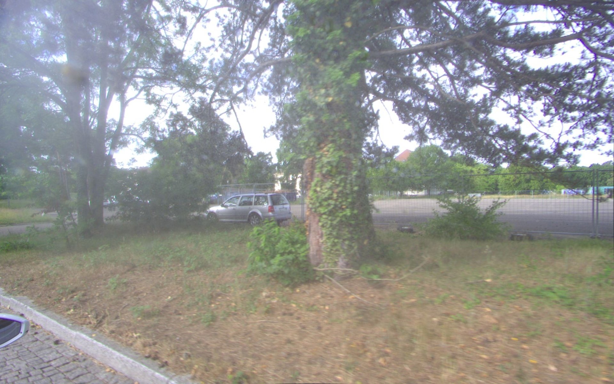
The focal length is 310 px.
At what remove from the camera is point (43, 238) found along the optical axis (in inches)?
351

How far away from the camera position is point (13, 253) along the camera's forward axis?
7127mm

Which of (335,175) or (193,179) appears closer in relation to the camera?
(335,175)

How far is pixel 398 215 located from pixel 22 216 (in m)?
22.9

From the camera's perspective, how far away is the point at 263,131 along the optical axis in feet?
41.4

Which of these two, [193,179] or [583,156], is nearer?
[583,156]

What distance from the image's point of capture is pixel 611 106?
6.40 metres

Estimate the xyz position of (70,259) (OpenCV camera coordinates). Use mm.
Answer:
(-4526, 1135, 5992)

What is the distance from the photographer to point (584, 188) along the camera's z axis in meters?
8.01

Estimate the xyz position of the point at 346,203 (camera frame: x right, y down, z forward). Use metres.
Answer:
(0.50, 0.06, 3.95)

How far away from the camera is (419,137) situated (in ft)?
40.6

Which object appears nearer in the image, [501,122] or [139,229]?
[501,122]

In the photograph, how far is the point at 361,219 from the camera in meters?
4.06

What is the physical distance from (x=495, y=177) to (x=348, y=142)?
339 inches

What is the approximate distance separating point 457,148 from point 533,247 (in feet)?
16.8

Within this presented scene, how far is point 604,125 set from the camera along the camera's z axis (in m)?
6.76

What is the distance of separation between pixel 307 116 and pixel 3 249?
8.33 m

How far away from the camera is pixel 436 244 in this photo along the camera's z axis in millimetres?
7429

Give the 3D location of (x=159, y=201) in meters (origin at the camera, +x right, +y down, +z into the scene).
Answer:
(-4.87, 0.10, 10.32)

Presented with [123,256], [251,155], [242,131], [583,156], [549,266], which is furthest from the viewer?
[251,155]

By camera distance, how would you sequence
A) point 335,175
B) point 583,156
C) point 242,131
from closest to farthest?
point 335,175 < point 583,156 < point 242,131

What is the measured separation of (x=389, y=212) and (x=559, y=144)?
52.2ft

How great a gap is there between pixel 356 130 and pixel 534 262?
384cm
